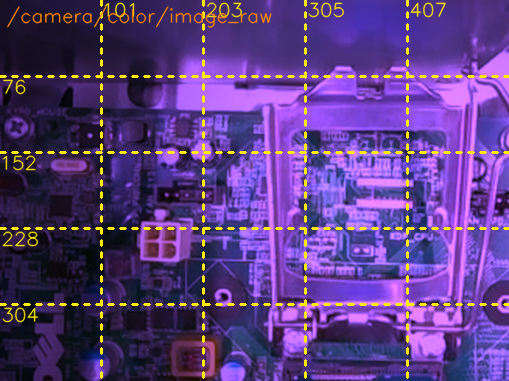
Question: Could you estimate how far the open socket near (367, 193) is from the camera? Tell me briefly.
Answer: 16.1cm or so.

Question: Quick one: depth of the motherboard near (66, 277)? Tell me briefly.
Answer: Depth: 17.0cm.

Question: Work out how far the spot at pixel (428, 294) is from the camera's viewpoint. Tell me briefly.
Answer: Close to 15.5cm.

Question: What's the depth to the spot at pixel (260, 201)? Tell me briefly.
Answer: Depth: 16.5cm.

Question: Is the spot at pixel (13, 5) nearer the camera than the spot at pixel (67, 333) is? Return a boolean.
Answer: true

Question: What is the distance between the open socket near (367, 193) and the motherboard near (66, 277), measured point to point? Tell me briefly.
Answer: ~8.3cm

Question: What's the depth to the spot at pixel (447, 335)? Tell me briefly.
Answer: Close to 15.7cm.

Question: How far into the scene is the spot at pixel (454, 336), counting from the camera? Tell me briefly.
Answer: Roughly 15.7cm.

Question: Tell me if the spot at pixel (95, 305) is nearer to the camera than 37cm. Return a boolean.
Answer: true

